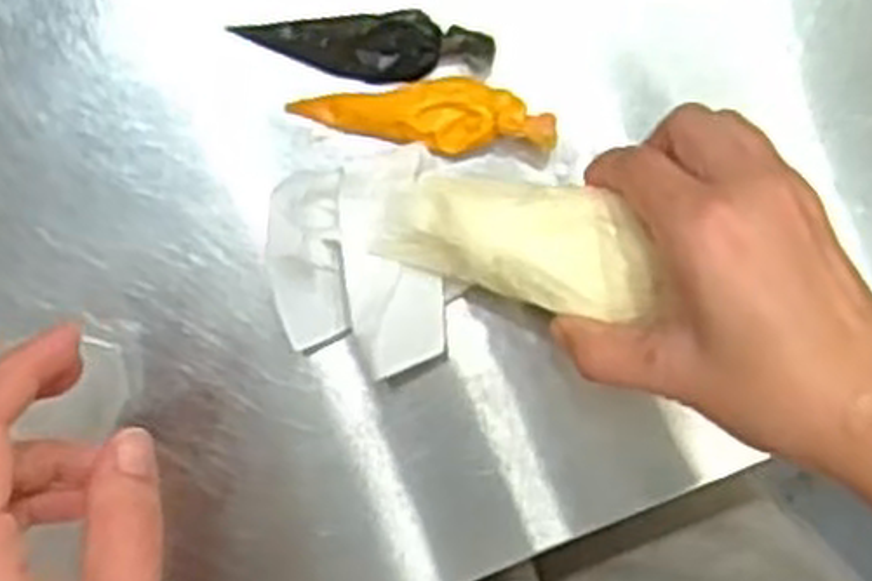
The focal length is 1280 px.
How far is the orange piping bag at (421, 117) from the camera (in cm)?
45.2
